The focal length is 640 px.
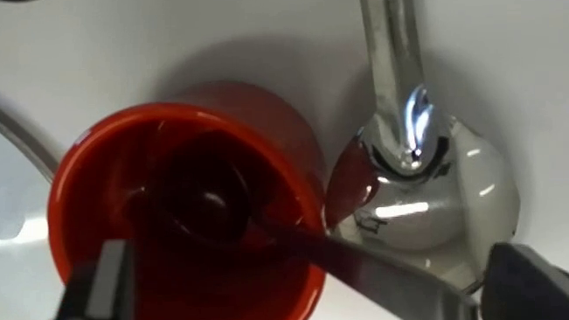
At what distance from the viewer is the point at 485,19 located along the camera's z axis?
0.252 m

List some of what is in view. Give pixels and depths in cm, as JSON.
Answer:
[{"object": "large serving spoon", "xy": [412, 211], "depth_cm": 26.1}]

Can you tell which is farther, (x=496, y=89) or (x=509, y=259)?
(x=496, y=89)

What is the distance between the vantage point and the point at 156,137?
0.253 meters

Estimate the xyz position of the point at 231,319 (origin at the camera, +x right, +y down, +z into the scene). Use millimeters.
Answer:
(-19, 58, 230)

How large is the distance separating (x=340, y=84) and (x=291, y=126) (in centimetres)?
3.3

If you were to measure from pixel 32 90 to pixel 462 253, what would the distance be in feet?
0.653

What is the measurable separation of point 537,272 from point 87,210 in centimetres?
14.1

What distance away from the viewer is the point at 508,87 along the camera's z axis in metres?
0.258

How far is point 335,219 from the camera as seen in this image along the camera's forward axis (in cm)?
26.4

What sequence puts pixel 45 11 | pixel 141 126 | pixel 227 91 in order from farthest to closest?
1. pixel 45 11
2. pixel 227 91
3. pixel 141 126

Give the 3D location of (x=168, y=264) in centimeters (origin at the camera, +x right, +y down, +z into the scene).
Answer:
(-4.7, 4.2, 25.3)

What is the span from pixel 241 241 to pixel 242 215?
1.2 cm

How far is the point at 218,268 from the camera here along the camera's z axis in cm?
26.5

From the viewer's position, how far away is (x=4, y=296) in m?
0.316

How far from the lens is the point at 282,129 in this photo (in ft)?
0.753

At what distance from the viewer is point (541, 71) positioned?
0.256 metres

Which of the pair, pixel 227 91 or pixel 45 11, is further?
pixel 45 11
